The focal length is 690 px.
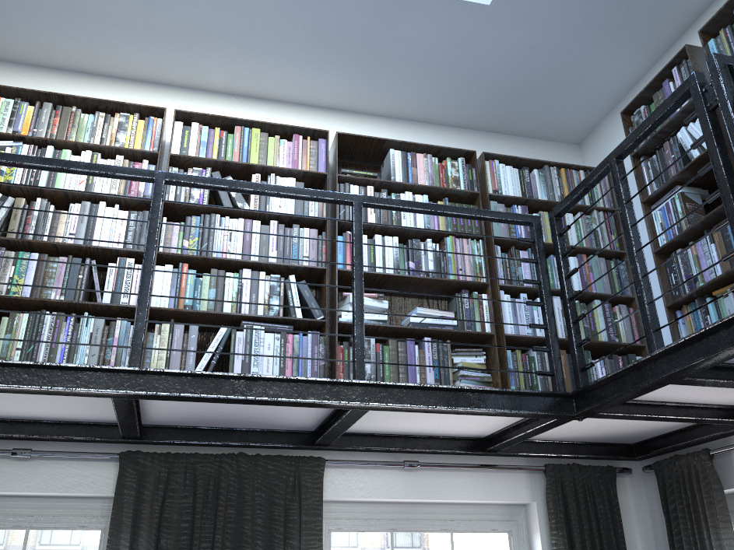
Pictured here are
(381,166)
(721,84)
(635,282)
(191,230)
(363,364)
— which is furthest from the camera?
(381,166)

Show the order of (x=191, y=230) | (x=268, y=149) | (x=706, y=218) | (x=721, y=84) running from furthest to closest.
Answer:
(x=268, y=149) → (x=191, y=230) → (x=706, y=218) → (x=721, y=84)

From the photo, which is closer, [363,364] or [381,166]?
[363,364]

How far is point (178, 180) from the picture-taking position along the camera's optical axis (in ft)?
9.17

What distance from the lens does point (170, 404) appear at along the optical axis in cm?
287

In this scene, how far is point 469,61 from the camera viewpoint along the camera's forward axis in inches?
155

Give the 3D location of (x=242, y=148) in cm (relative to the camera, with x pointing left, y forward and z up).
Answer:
(68, 371, 69)

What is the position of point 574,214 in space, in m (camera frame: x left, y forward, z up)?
(-1.27, 4.24, 0.37)

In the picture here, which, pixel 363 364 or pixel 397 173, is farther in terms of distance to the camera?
pixel 397 173

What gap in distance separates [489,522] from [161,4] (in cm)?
318

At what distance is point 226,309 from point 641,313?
187cm

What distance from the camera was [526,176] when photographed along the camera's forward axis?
13.7 ft

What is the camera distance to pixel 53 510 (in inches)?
124

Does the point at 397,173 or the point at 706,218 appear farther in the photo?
the point at 397,173

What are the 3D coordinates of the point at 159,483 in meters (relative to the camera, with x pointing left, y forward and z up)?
(0.93, 3.12, -0.93)

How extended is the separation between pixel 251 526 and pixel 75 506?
83 cm

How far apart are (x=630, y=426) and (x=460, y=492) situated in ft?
2.93

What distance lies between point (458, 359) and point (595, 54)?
6.30 ft

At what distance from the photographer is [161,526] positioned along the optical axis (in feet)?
9.93

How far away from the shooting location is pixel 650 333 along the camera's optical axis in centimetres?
243

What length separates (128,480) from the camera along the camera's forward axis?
3088 mm

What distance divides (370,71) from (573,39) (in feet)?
3.76

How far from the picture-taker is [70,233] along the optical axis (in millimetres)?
3292
